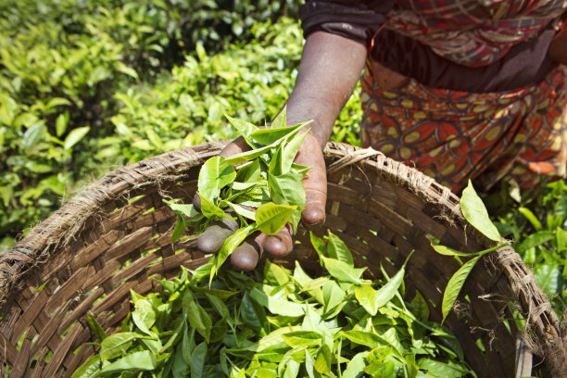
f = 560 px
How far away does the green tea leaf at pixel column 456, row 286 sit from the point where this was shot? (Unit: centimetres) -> about 60.7 centimetres
